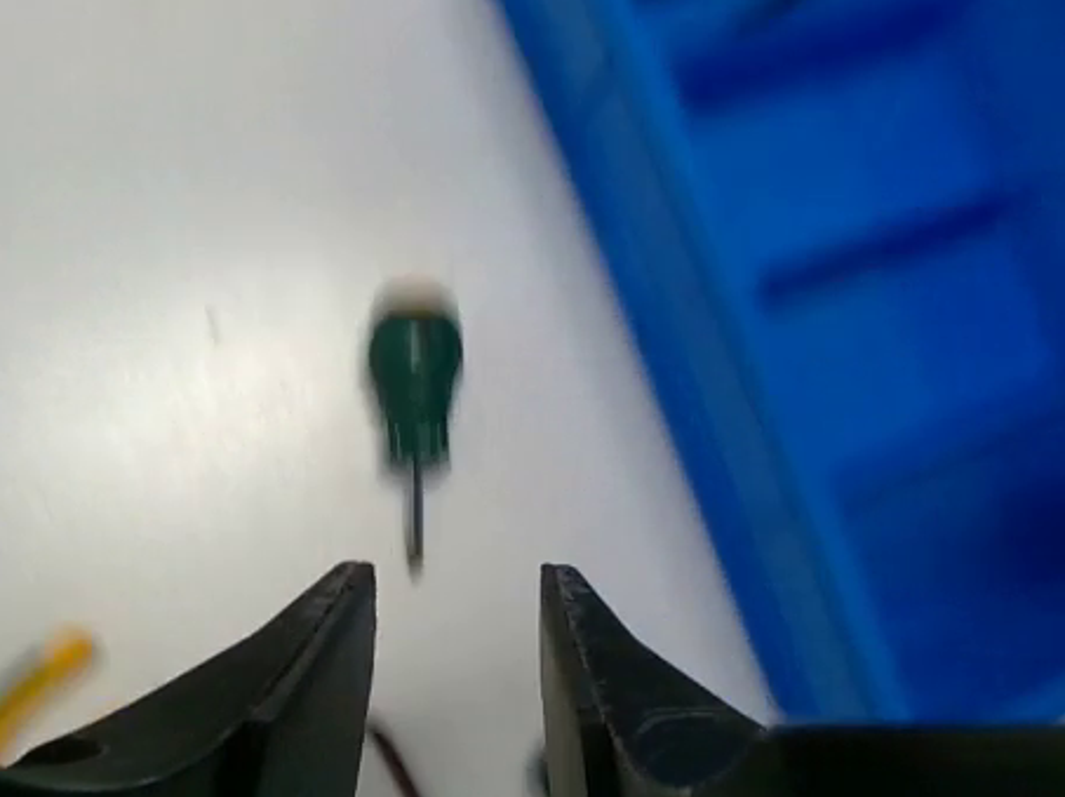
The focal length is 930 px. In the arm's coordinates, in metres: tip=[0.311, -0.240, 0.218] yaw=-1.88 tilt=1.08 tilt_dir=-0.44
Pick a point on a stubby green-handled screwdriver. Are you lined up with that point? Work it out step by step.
Stubby green-handled screwdriver: pixel (414, 342)
Going straight down, the gripper lands at: (342, 618)
Gap right in the image: about 0.019 m
Gap up in the image: about 0.096 m
Image right, in the arm's axes = (cos(yaw), sin(yaw)) = (cos(-1.88), sin(-1.88)) = (-0.304, -0.953)
Image up, in the arm's axes = (-sin(yaw), cos(yaw)) = (0.953, -0.304)
Move = gap right * image right + gap up * image up = 0.019 * (-0.304, -0.953) + 0.096 * (0.953, -0.304) = (0.086, -0.047) m
Goal = tip + move = (0.311, -0.240) + (0.086, -0.047) = (0.397, -0.287) m
Length of the move = sqrt(0.086^2 + (-0.047)^2) = 0.098 m
Lined up (within 0.02 m)? 0.098 >= 0.02, so no
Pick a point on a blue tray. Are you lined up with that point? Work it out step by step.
Blue tray: pixel (868, 142)
Going straight down, the gripper lands at: (342, 618)
Gap right in the image: about 0.222 m
Gap up in the image: about 0.212 m
Image right, in the arm's axes = (cos(yaw), sin(yaw)) = (cos(-1.88), sin(-1.88)) = (-0.304, -0.953)
Image up, in the arm's axes = (-sin(yaw), cos(yaw)) = (0.953, -0.304)
Move = gap right * image right + gap up * image up = 0.222 * (-0.304, -0.953) + 0.212 * (0.953, -0.304) = (0.135, -0.276) m
Goal = tip + move = (0.311, -0.240) + (0.135, -0.276) = (0.446, -0.516) m
Length of the move = sqrt(0.135^2 + (-0.276)^2) = 0.307 m
Lined up (within 0.02 m)? 0.307 >= 0.02, so no
